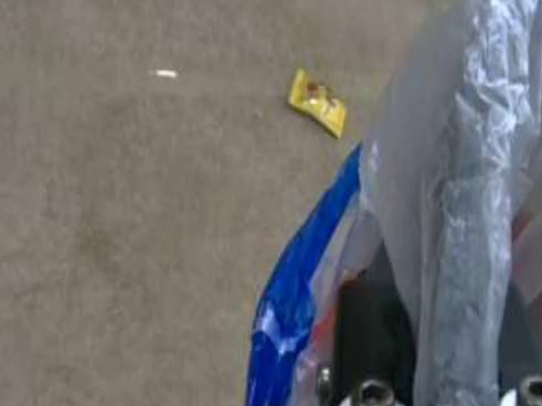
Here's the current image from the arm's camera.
Could you estimate how far the point at x=22, y=44 is from the camera? Measure in cm. Just the number.
66.6

Where along the depth axis is the point at x=30, y=291, counting from the camera? Measure in cm. Just the number.
53.0

Which is more close to camera, the point at x=10, y=297 or the point at x=240, y=196?
point at x=10, y=297

